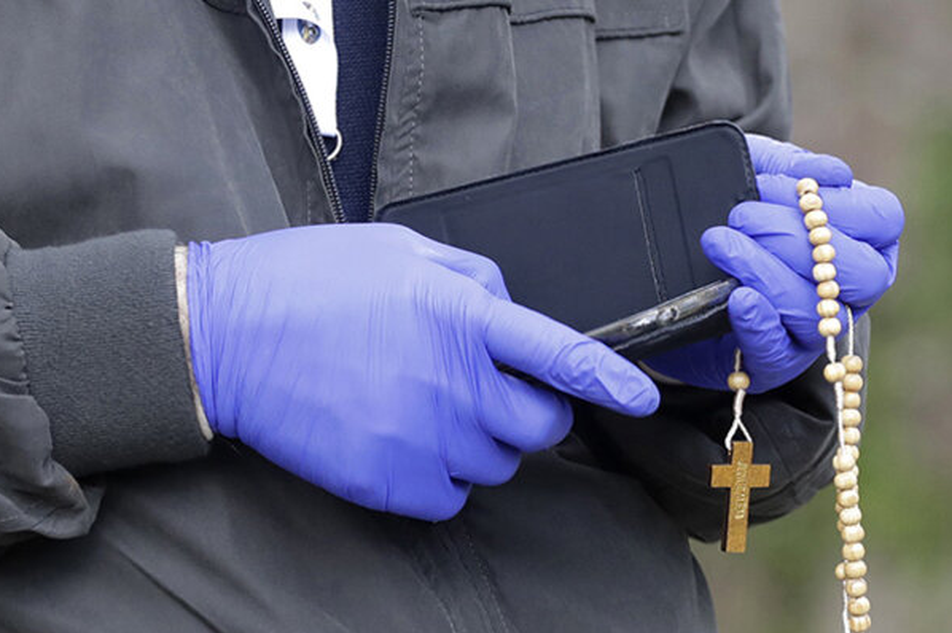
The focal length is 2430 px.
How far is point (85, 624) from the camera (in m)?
0.859
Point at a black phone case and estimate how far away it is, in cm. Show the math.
Location: (605, 233)
Edges: (379, 220), (755, 198)
Apparent size = √((755 - 379)² + (220 - 198)²) = 377 px
True size ≈ 14.4 cm
Depth = focal length × true size / apparent size = 2430 × 14.4 / 377 = 92.8 cm
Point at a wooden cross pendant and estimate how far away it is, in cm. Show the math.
Location: (739, 492)
Edges: (733, 552), (745, 442)
Apparent size = √((745 - 733)² + (552 - 442)²) = 111 px
True size ≈ 4.4 cm
Depth = focal length × true size / apparent size = 2430 × 4.4 / 111 = 96.3 cm
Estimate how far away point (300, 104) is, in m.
0.916
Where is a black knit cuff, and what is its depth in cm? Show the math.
Location: (107, 352)
Edges: (78, 244), (136, 463)
Apparent size = √((136 - 78)² + (463 - 244)²) = 227 px
True size ≈ 7.9 cm
Depth = focal length × true size / apparent size = 2430 × 7.9 / 227 = 84.6 cm
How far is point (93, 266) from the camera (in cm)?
84.5
